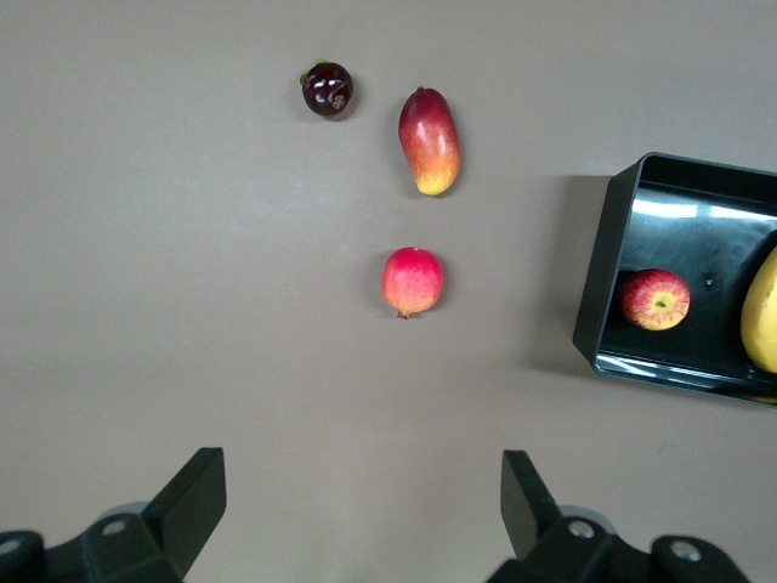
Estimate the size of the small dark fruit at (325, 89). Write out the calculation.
Actual size ≈ 6.1 cm
Edge pixels: (308, 107), (345, 70)
Size in pixels = sqrt((345 - 308)^2 + (107 - 70)^2) = 52 px
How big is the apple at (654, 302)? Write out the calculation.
Actual size ≈ 6.9 cm
Edge pixels: (654, 269), (654, 329)
Size in pixels = 329 - 269 = 60 px
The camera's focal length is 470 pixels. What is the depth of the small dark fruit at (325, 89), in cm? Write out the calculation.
Distance from the camera = focal length * actual size / size in pixels = 470 * 6.1 / 52 = 55.1 cm
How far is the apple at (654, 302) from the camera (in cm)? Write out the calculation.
Distance from the camera = focal length * actual size / size in pixels = 470 * 6.9 / 60 = 54.0 cm
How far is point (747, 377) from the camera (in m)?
0.60
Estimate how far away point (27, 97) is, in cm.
61.3
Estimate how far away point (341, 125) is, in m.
0.59
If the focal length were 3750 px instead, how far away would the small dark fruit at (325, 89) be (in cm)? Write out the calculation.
Distance from the camera = focal length * actual size / size in pixels = 3750 * 6.1 / 52 = 439.9 cm
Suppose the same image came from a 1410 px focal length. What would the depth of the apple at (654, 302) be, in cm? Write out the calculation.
Distance from the camera = focal length * actual size / size in pixels = 1410 * 6.9 / 60 = 162.2 cm
